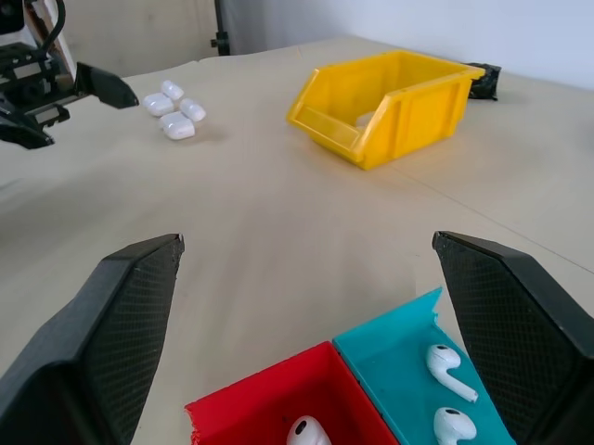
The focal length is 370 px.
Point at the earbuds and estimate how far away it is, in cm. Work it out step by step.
Position in the image: (451, 362)
Opposite edges: (436, 344), (460, 396)
Size in pixels = √((460 − 436)² + (396 − 344)²) = 57 px
Physical size ≈ 2.9 cm
Distance = focal length × physical size / size in pixels = 370 × 2.9 / 57 = 18.8 cm
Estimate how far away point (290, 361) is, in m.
0.186
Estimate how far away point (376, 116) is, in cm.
35.5
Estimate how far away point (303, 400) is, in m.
0.192
